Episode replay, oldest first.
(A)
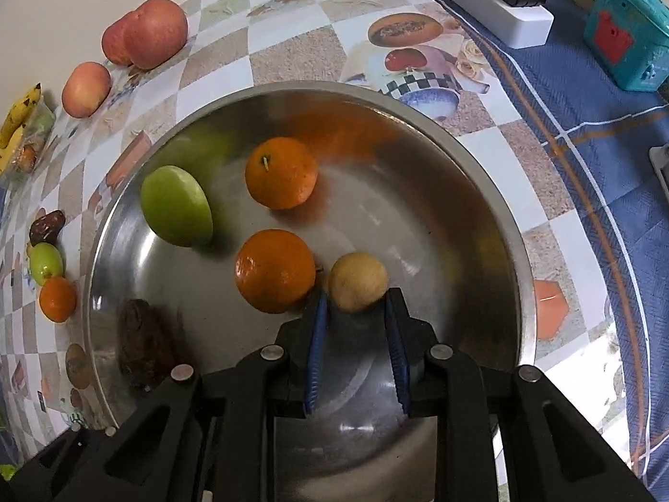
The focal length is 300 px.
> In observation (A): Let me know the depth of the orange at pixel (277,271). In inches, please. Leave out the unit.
4.3
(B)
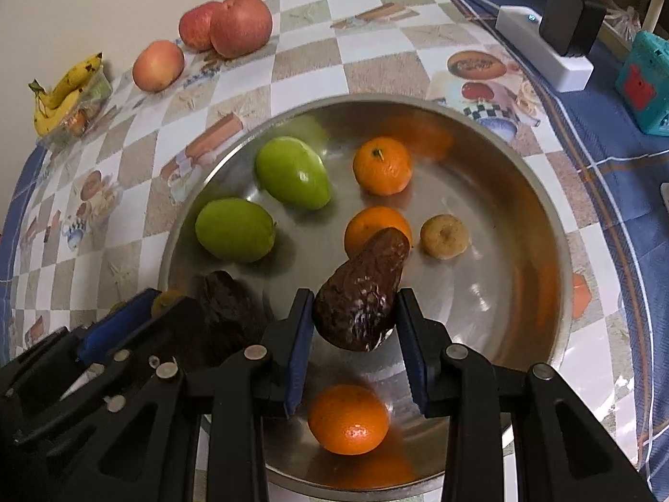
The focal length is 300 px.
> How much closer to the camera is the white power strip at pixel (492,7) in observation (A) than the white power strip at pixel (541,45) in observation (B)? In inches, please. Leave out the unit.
1.4
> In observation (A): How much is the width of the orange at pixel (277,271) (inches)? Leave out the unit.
1.3
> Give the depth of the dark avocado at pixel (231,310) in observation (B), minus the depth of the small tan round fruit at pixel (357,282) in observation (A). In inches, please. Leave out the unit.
0.9
